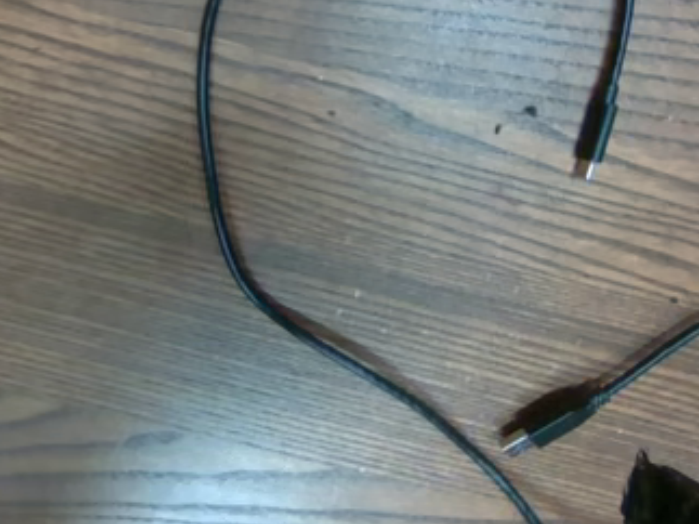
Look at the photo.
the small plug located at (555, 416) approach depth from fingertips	6.5 inches.
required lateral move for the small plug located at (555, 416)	Right.
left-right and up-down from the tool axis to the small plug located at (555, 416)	Right: 4.4 inches; down: 4.8 inches.
